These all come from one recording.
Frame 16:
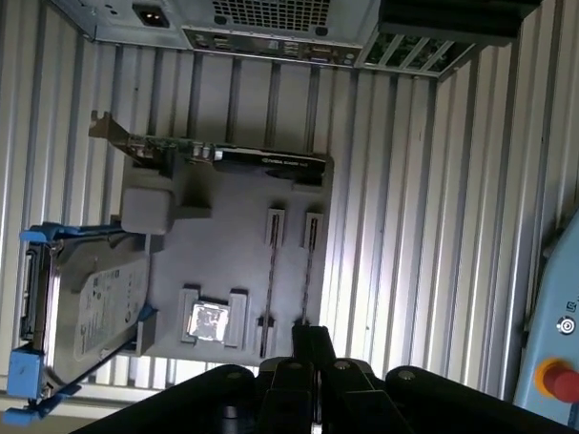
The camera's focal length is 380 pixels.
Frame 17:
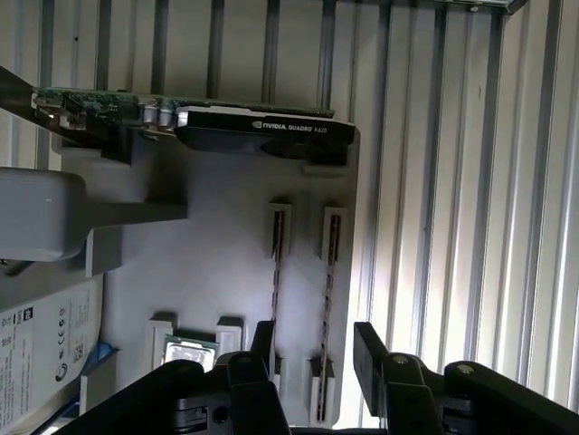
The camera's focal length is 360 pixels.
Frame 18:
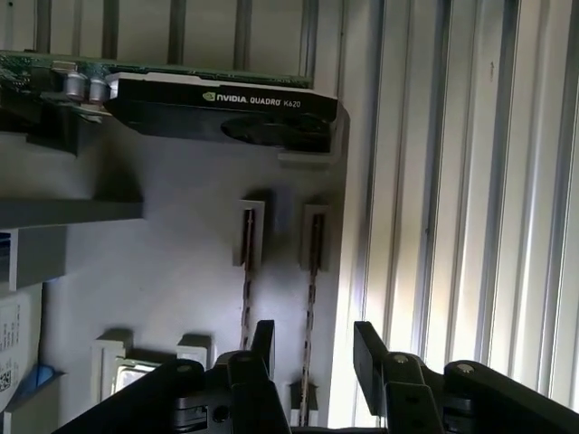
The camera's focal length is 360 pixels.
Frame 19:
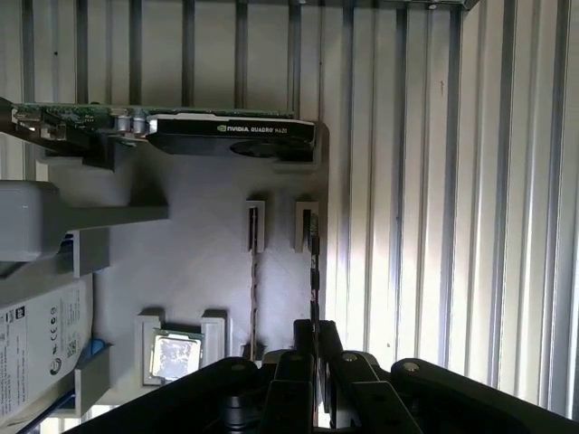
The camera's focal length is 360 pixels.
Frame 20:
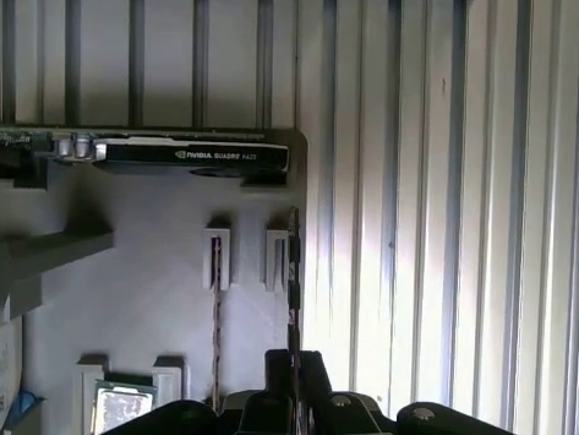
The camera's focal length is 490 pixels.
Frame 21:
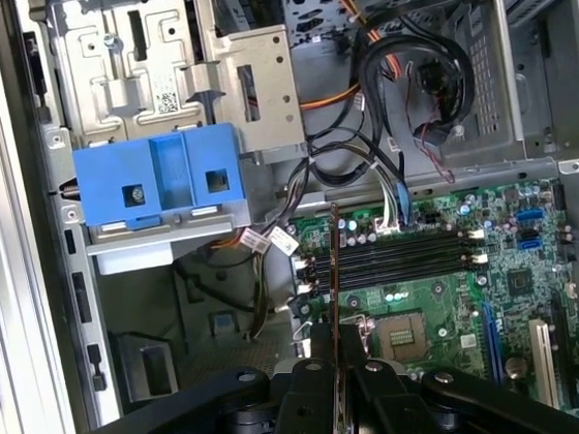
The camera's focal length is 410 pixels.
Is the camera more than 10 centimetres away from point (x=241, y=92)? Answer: yes
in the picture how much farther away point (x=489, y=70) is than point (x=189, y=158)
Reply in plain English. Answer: Roughly 3.1 centimetres.
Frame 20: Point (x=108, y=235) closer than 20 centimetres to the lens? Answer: no
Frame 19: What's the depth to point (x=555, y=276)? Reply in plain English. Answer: About 27.3 centimetres.
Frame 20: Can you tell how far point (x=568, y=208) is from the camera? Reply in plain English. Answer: Estimated at 31.2 centimetres.
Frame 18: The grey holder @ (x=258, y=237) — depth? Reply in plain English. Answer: Somewhere near 19.1 centimetres.
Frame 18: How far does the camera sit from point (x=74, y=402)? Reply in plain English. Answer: Close to 21.2 centimetres.
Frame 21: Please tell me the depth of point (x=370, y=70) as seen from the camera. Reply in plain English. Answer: That's 27.6 centimetres.
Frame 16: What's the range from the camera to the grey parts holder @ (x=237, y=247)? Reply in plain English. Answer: 36.8 centimetres from the camera.
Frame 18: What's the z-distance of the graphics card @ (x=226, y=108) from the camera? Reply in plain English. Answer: It's 13.2 centimetres away.
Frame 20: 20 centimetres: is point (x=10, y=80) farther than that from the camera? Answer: yes
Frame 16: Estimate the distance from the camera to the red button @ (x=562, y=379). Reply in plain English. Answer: Approximately 32.5 centimetres.
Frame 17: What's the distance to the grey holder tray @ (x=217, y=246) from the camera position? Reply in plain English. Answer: The grey holder tray @ (x=217, y=246) sits about 24.7 centimetres away.
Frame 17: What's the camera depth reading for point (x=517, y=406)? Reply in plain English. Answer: Approximately 8.8 centimetres.
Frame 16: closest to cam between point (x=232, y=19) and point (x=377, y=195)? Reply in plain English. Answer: Point (x=232, y=19) sits closer.
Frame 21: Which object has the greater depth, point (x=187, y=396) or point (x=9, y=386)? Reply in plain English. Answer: That would be point (x=9, y=386).
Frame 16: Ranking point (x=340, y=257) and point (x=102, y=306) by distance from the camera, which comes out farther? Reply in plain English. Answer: Point (x=340, y=257) lies farther out.
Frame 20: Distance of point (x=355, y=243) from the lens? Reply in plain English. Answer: 30.1 centimetres, roughly.
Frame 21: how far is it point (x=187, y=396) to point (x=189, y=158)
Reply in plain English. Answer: I get 13.0 centimetres.
